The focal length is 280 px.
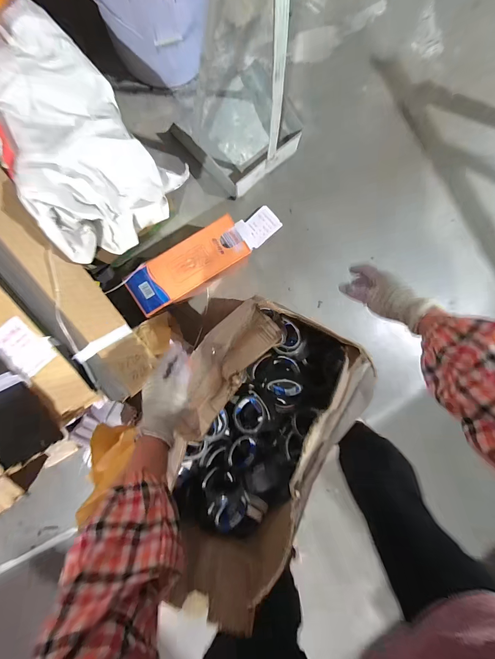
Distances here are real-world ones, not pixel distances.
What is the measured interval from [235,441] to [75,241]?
55.1 centimetres

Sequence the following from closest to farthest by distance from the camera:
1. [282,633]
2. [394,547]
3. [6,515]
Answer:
[394,547]
[282,633]
[6,515]

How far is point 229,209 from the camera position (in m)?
0.862

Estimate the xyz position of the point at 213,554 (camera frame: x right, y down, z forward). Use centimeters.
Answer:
(-7.2, 48.2, 60.1)

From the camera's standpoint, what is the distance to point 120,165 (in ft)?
1.698

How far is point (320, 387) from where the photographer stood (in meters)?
0.687

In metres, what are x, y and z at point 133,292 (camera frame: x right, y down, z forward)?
(-0.289, -0.094, 0.712)

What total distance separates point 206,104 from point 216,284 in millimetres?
532

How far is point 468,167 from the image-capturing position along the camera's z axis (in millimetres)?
939

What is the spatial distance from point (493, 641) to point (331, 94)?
117.0cm

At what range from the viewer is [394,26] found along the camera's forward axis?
0.875 meters

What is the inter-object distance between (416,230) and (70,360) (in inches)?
42.49

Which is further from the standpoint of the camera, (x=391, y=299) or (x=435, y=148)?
(x=435, y=148)

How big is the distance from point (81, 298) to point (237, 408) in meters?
0.430

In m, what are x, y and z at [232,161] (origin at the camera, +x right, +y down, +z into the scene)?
(-0.047, -0.510, 0.851)

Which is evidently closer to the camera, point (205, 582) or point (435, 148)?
point (205, 582)

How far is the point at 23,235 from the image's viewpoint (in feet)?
1.715

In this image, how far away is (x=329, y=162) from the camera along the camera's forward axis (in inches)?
35.77

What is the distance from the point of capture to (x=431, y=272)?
37.80 inches

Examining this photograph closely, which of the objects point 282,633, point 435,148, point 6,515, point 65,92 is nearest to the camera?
point 65,92

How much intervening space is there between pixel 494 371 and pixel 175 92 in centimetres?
103.8

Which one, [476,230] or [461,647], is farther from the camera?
[476,230]

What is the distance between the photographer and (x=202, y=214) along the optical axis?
0.864 meters
